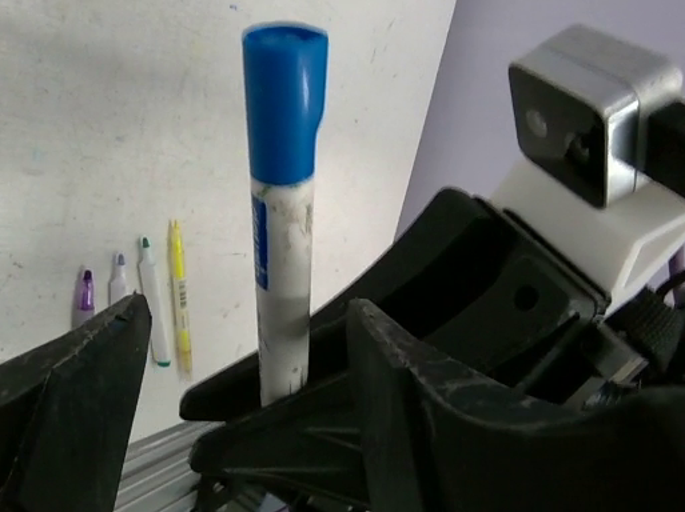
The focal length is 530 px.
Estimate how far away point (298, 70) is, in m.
0.095
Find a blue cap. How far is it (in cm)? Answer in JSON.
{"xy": [285, 55], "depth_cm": 9.3}
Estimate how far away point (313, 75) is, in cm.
9.7
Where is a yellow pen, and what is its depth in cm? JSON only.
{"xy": [178, 266], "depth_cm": 39.2}
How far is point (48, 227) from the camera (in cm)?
30.4
